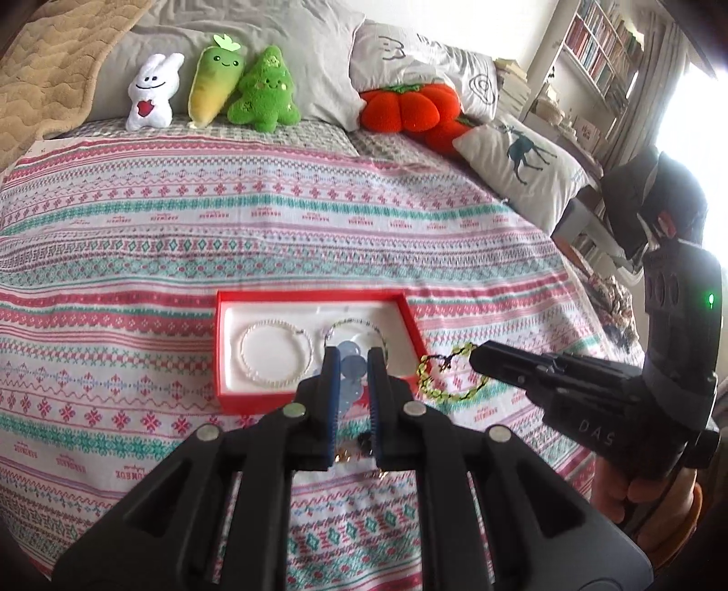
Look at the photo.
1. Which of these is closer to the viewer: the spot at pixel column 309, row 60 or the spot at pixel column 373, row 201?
the spot at pixel column 373, row 201
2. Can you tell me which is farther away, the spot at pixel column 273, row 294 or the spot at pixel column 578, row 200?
the spot at pixel column 578, row 200
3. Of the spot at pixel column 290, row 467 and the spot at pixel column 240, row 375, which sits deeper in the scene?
the spot at pixel column 240, row 375
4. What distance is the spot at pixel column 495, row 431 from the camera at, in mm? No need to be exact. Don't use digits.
sixty-four millimetres
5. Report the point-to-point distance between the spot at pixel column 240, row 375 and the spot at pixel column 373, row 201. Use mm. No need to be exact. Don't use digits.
three hundred thirty-four millimetres
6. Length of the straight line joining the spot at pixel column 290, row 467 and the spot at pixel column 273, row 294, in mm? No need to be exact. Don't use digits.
one hundred eighty-one millimetres
